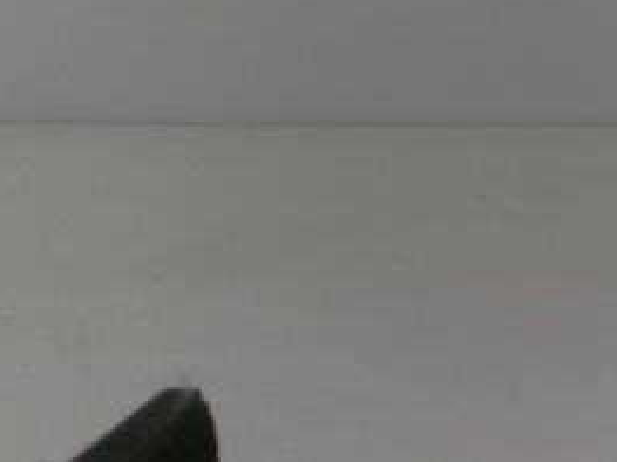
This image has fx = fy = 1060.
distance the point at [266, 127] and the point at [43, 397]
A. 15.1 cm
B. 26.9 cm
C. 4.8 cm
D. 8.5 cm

B

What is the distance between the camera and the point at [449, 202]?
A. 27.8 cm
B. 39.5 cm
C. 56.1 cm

C

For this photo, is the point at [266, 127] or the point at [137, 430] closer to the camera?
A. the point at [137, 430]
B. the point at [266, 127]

A

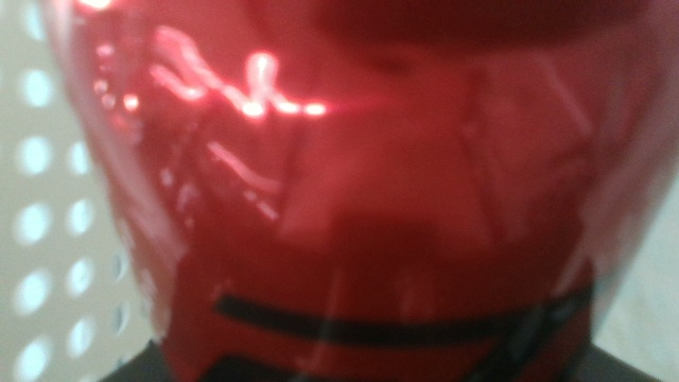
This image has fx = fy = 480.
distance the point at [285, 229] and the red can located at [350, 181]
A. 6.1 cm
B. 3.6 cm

B

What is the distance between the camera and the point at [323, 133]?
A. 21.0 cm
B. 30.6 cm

A

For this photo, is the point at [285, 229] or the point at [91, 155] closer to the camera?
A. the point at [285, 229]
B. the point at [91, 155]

A

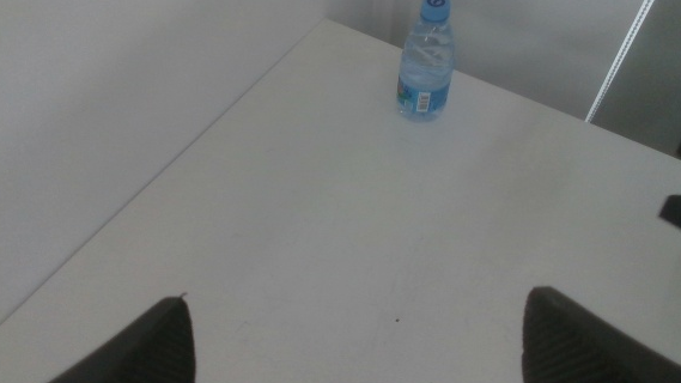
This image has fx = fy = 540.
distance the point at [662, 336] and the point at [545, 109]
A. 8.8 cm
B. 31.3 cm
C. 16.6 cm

B

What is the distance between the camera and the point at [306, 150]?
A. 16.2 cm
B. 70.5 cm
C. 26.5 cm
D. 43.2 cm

B

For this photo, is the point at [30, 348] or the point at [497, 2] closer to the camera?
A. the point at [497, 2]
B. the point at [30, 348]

B

